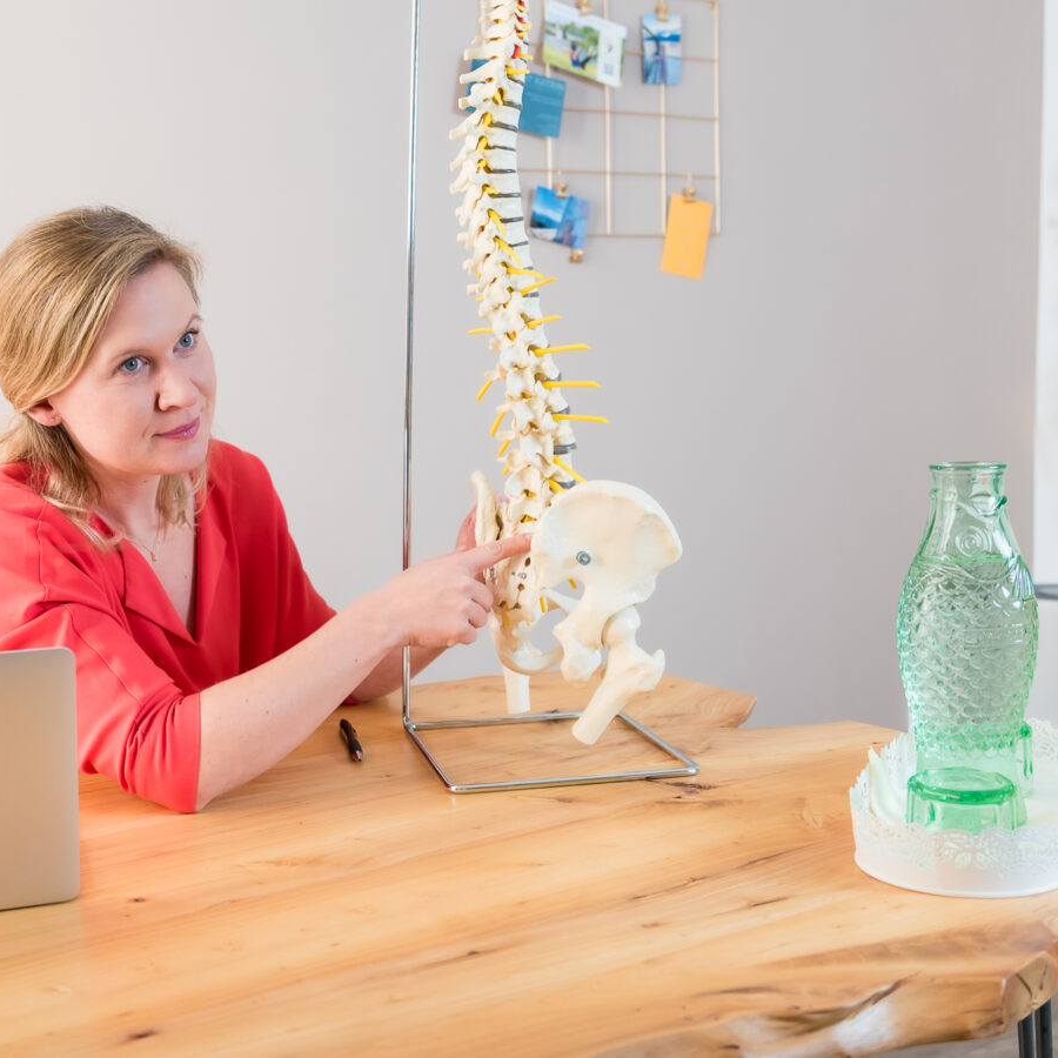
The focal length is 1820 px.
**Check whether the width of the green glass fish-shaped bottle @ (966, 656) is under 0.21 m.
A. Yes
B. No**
A

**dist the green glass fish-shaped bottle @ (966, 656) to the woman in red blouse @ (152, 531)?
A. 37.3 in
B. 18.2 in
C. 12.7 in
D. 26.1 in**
A

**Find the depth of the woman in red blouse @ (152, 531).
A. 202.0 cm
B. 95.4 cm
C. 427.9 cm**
A

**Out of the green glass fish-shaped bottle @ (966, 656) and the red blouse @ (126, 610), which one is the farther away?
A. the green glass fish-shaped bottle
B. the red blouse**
B

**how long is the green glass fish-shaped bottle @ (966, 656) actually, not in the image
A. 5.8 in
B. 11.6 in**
B

